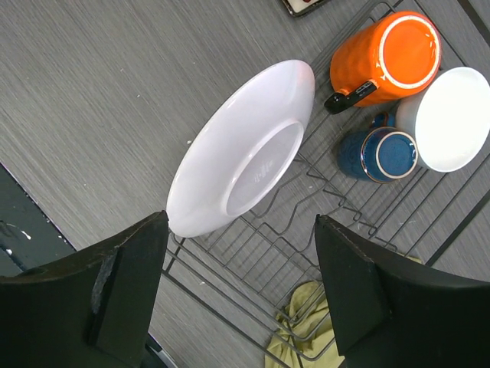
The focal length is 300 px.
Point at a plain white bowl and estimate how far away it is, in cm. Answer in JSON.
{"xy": [246, 147], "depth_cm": 22.7}
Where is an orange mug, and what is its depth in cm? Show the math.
Location: (388, 61)
Endpoints: (368, 27), (391, 100)
Size in pixels = sqrt((391 - 368)^2 + (100 - 27)^2) = 77 px
Actual size: about 7.8 cm
Distance from the camera = focal length * actual size / size in pixels = 300 * 7.8 / 77 = 30.4 cm
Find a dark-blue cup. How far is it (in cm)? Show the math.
Location: (380, 155)
Endpoints: (339, 164), (416, 147)
Size in pixels = sqrt((416 - 339)^2 + (164 - 147)^2) = 79 px
Actual size: about 8.8 cm
Distance from the camera = focal length * actual size / size in pixels = 300 * 8.8 / 79 = 33.4 cm
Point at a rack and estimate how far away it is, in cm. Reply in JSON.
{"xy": [261, 257], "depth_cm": 40.2}
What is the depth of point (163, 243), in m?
0.138
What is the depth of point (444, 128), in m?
0.336
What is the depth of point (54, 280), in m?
0.062
